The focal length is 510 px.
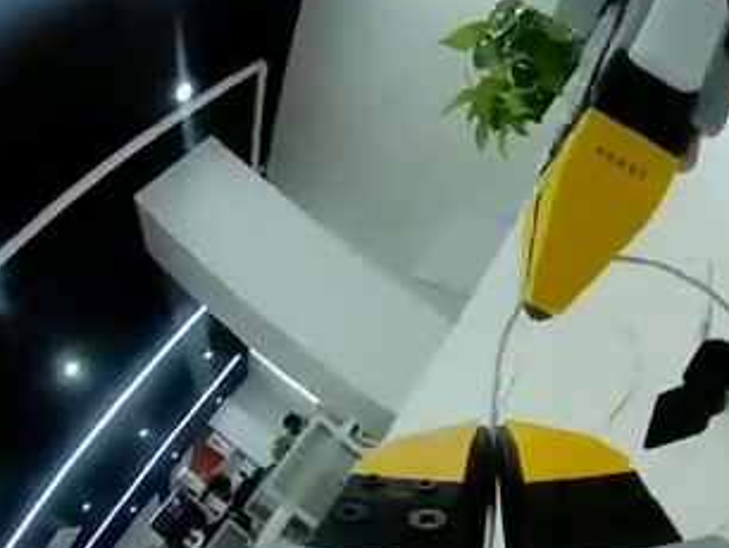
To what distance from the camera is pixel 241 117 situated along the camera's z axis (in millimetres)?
3494

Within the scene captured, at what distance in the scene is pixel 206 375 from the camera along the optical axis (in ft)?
16.951

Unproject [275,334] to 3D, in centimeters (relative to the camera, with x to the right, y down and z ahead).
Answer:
(-50.4, 34.3, 278.0)

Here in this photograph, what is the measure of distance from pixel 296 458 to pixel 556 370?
1847mm

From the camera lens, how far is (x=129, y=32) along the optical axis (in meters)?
2.202

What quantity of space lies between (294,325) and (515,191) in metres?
1.460

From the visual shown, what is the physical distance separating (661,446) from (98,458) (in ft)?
18.183

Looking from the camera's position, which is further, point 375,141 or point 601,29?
point 375,141

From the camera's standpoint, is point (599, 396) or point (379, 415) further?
point (379, 415)

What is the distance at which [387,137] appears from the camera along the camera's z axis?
3.106 m

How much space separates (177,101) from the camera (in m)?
2.848

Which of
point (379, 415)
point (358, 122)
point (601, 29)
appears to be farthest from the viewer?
point (358, 122)

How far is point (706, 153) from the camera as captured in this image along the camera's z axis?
357 mm

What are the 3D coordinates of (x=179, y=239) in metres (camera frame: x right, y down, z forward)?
(-1.082, -0.163, 2.797)

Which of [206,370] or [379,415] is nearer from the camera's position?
[379,415]

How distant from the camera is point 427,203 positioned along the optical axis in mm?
3281

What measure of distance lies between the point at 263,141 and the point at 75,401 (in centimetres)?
290.9

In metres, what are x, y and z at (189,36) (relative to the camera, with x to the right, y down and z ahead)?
(-1.068, -1.276, 2.538)

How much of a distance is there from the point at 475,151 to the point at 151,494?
16.431ft

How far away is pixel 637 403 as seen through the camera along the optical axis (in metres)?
0.253

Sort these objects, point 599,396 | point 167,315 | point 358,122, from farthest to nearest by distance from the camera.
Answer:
point 167,315, point 358,122, point 599,396

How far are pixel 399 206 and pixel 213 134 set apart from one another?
142.7 cm

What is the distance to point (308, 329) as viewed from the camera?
8.958ft
